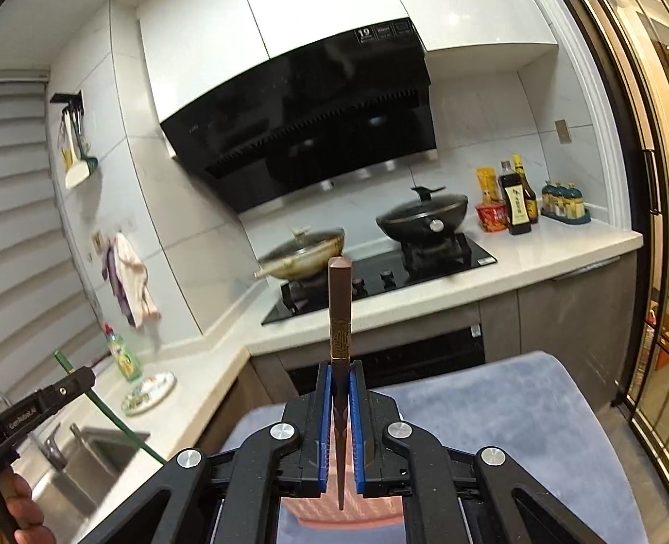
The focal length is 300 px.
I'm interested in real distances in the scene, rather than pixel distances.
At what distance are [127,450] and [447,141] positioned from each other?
1513 mm

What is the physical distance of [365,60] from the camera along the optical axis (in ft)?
2.472

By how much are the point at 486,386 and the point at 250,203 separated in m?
1.135

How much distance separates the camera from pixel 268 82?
80.3 cm

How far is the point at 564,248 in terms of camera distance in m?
0.708

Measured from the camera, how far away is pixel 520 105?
1.024 metres

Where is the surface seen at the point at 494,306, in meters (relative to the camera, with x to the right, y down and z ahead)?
(0.434, 0.085, 0.730)

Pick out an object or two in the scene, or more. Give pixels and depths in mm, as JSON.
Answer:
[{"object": "grey mat", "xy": [509, 423], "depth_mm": 354}, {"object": "pink basket", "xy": [338, 516], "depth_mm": 286}, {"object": "brown chopstick", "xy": [339, 306], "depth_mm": 97}]

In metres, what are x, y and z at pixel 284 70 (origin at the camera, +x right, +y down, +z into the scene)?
(-0.158, -0.633, 0.778)

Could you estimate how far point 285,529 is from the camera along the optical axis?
0.311 m

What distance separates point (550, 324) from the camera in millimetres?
720

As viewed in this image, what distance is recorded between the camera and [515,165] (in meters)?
0.967

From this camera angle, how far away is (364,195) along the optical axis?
4.143 feet

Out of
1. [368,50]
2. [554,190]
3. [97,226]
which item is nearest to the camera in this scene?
[368,50]

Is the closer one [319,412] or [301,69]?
[319,412]

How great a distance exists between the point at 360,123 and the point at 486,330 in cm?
82.5

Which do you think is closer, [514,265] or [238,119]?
[514,265]

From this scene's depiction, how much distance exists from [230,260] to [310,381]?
0.602 meters
